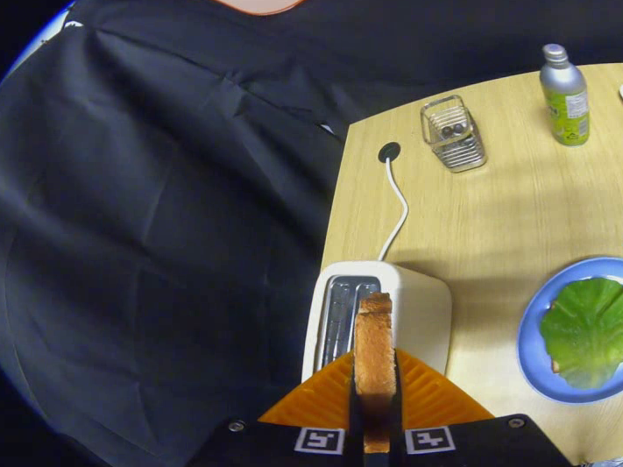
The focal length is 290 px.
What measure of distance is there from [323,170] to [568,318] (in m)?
0.908

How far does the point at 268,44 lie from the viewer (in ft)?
2.040

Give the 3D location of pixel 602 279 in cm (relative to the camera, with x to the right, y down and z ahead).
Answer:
(32.3, 6.2, 19.6)

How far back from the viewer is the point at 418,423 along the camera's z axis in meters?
0.068

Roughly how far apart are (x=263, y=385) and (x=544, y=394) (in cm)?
71.2

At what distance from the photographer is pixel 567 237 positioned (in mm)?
263

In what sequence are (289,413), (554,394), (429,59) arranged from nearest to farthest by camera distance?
(289,413) → (554,394) → (429,59)

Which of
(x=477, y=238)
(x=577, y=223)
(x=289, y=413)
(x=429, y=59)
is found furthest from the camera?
(x=429, y=59)

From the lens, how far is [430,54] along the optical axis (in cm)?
51.6

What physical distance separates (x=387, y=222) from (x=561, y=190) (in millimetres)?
309

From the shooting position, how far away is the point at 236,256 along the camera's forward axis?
0.802 metres

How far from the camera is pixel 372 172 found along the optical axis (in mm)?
592

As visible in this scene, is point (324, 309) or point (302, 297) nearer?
point (324, 309)

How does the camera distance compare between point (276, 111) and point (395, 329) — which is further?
point (276, 111)

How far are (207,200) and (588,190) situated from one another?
859mm

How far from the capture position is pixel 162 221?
2.292 feet

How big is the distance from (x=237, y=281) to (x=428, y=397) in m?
0.744

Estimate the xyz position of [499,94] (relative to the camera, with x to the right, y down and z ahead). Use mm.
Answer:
(343, -318, 404)

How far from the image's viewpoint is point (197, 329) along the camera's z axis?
26.48 inches

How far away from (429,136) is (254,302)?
65.8 cm

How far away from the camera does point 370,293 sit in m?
0.290

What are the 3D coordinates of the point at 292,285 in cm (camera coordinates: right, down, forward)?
(-6.4, 18.2, 87.9)

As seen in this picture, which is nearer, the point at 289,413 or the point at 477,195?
the point at 289,413
